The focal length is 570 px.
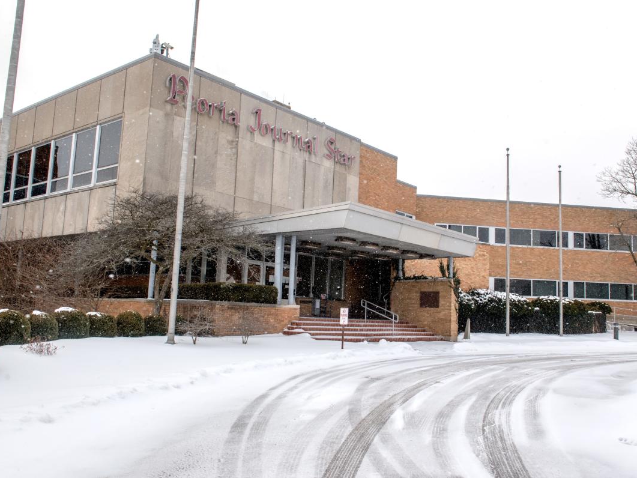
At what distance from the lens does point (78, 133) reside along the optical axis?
78.7 ft

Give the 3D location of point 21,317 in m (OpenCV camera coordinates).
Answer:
(-6.18, 1.63, 12.02)

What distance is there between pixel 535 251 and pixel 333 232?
25584 millimetres

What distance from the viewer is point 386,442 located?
624 cm

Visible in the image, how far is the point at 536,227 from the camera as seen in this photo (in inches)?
1598

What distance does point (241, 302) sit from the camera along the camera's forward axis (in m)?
18.7

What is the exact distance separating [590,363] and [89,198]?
743 inches

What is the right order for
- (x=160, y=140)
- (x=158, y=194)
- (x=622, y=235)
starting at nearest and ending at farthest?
(x=158, y=194) < (x=160, y=140) < (x=622, y=235)

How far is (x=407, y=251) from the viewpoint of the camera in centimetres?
2432

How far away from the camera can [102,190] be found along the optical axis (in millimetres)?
22170

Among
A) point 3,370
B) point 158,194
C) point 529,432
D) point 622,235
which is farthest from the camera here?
point 622,235

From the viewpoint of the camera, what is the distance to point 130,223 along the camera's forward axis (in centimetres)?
1721

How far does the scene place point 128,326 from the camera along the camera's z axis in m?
15.8

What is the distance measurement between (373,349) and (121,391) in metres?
10.6

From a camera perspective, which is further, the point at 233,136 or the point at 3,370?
the point at 233,136

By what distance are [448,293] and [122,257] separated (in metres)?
13.2

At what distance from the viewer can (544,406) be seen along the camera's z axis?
340 inches

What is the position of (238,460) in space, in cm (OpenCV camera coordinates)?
(-76, 213, 547)

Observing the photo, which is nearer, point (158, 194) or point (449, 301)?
point (158, 194)

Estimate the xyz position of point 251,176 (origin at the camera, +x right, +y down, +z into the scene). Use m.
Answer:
(-2.89, -2.73, 24.76)

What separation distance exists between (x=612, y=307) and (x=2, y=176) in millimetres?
40850

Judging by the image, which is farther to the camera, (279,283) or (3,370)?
(279,283)

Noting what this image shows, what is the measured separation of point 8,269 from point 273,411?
18.8 m
